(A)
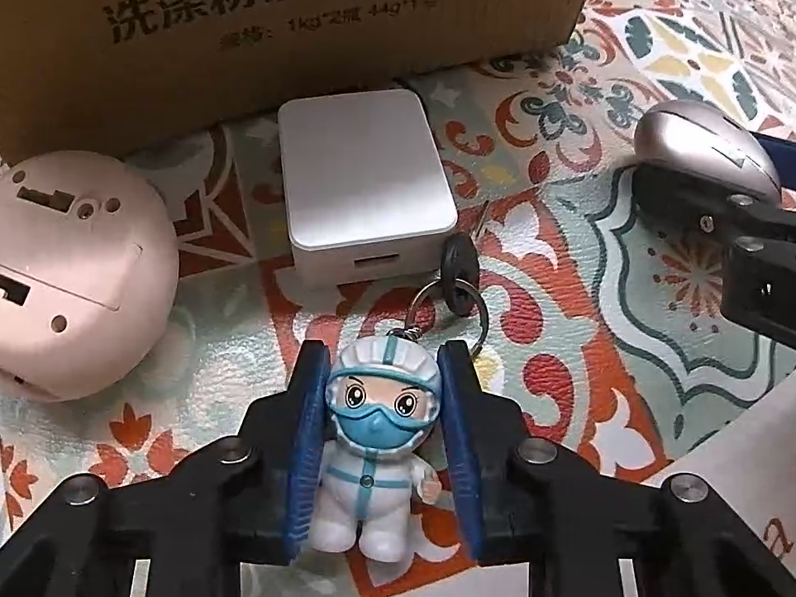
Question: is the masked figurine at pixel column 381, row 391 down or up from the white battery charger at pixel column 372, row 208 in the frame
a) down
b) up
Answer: a

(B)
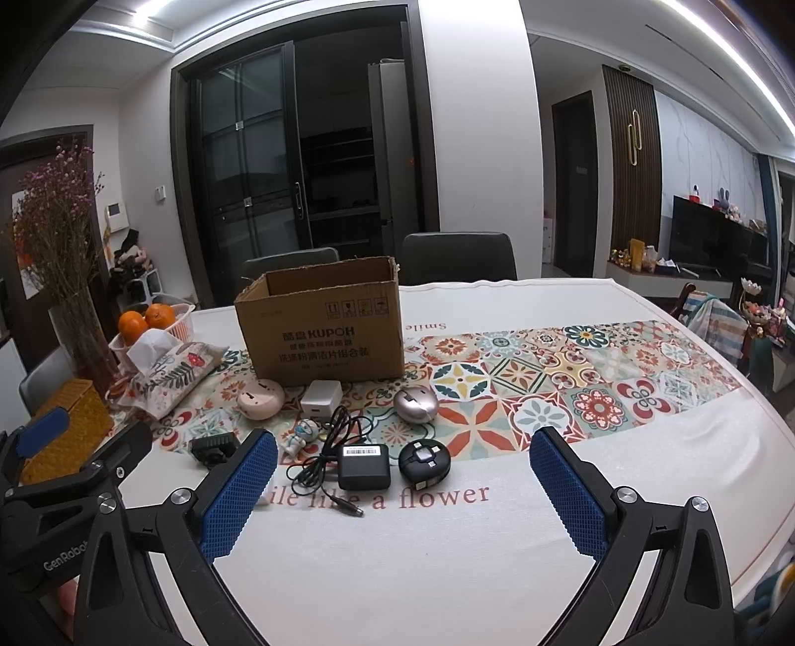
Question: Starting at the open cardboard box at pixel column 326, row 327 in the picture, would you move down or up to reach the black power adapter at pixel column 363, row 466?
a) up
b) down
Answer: b

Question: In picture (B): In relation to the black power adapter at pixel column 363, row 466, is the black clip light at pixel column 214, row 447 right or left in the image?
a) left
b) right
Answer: a

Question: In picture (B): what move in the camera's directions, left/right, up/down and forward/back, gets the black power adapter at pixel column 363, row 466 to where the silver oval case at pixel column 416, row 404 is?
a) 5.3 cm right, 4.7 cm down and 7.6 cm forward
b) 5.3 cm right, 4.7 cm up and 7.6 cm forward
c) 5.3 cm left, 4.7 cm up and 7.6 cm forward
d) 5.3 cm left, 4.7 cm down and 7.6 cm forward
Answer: b

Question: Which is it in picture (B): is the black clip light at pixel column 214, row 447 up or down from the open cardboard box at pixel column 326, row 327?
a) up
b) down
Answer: b

